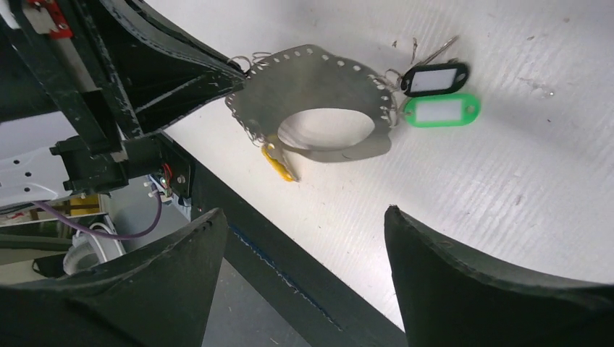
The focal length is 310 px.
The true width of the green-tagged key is 22 millimeters.
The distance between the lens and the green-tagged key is 219 millimeters.
